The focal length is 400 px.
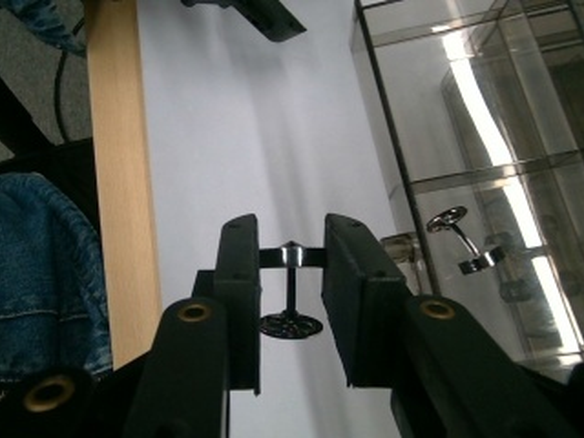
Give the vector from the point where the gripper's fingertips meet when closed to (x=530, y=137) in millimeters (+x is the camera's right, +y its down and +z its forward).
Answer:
(106, -42, 71)

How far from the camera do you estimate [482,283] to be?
0.756 ft

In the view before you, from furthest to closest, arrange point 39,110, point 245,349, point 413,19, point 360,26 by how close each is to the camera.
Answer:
point 39,110 > point 413,19 > point 360,26 > point 245,349

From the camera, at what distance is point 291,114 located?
0.836 ft

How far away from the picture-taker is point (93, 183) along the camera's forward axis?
1.166ft

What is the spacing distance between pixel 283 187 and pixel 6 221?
0.637ft

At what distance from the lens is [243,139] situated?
0.823 feet

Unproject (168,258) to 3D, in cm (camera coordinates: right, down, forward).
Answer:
(-7.5, 2.4, 23.4)

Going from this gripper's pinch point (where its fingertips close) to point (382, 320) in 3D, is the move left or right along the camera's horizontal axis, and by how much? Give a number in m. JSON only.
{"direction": "right", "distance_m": 0.019}

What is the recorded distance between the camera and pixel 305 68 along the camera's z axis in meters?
0.262

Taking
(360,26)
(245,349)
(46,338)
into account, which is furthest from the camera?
(46,338)

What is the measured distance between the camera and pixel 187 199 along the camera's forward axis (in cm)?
24.2

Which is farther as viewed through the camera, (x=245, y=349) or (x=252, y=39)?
(x=252, y=39)

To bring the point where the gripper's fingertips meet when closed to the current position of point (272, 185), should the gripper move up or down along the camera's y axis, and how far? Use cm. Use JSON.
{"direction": "up", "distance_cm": 2.7}

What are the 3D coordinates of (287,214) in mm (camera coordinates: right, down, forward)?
(-3, -3, 240)

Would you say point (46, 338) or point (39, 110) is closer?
point (46, 338)

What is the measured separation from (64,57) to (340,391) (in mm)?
1190

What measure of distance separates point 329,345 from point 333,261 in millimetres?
144

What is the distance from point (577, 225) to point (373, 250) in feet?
0.419

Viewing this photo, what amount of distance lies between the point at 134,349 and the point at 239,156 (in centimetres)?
13.9

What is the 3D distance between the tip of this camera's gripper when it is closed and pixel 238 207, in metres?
0.133

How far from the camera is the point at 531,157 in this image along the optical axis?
7.33 inches

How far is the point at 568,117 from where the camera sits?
0.162 metres

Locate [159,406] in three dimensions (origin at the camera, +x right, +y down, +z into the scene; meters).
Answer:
(-0.017, 0.024, 0.048)

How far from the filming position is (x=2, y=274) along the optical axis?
0.237 metres

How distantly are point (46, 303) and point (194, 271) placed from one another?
0.104 meters

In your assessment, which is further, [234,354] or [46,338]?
[46,338]
